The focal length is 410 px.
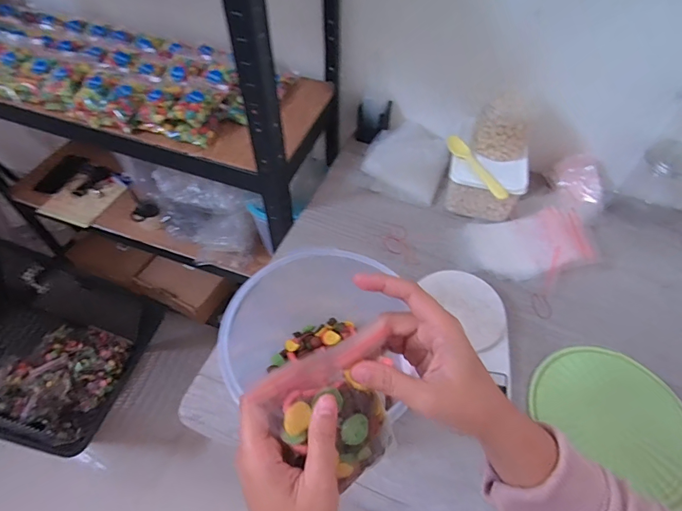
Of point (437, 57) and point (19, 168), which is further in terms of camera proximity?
point (19, 168)

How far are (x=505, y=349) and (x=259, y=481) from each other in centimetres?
44.2

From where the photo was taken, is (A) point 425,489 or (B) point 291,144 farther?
(B) point 291,144

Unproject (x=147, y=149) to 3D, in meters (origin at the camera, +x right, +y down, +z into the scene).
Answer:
(-0.375, -0.206, 0.795)

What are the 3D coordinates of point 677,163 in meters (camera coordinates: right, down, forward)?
(0.617, -0.169, 0.745)

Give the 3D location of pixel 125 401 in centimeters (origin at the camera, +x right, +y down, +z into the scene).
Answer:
(-71.0, 48.4, 134.6)

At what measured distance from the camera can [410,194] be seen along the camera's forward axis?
0.793 metres

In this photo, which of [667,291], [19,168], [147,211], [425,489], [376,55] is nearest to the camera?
[425,489]

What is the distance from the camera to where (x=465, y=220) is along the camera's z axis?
75.0 cm

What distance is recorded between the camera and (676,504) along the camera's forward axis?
474 millimetres

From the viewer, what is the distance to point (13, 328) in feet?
4.339

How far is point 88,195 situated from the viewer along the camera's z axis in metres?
1.199

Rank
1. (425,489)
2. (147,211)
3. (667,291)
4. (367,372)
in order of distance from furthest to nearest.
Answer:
(147,211) → (667,291) → (425,489) → (367,372)

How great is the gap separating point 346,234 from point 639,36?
57.5 centimetres

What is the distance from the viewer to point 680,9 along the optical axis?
0.555m

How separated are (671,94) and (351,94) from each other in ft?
1.886

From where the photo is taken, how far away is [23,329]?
134.1 centimetres

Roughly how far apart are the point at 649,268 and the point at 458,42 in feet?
1.685

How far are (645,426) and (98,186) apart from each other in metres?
1.386

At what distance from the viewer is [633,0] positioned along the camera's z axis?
2.083 ft

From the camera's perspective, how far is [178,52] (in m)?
0.830

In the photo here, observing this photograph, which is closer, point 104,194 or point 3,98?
point 3,98

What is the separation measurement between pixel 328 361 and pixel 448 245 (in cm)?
50.1
